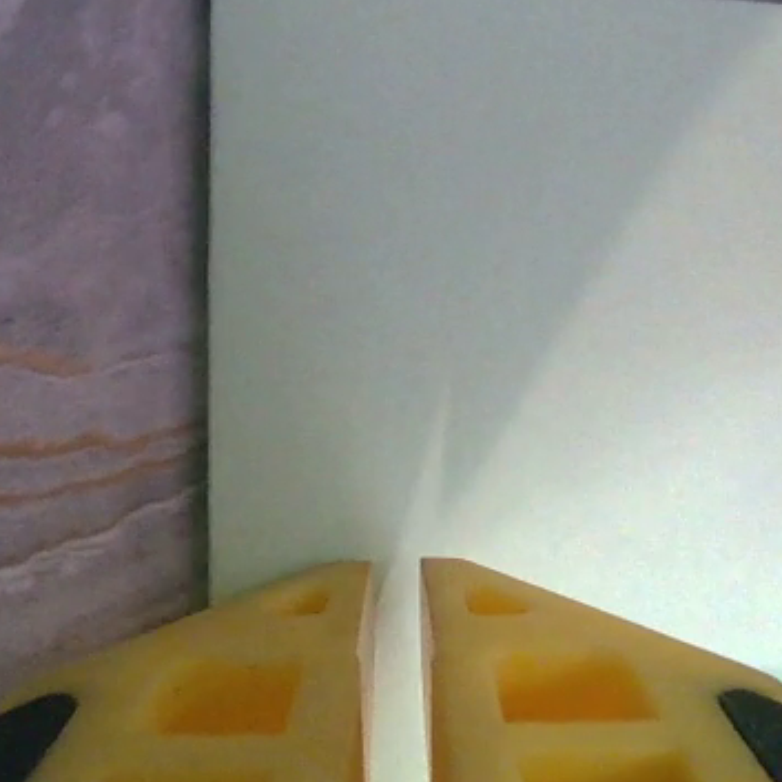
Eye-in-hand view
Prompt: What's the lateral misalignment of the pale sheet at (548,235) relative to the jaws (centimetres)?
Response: 1.8 centimetres to the right.

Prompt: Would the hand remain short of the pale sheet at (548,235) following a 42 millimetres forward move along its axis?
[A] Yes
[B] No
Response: [B]

